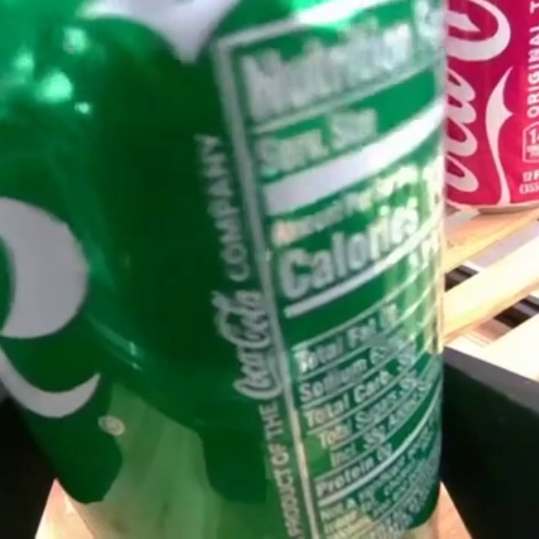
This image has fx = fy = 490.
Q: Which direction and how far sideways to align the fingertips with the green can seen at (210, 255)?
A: It comes to 1.0 cm left.
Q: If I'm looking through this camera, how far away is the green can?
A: 5.0 cm from the camera.
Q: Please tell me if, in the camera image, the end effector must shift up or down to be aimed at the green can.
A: The gripper should go up.
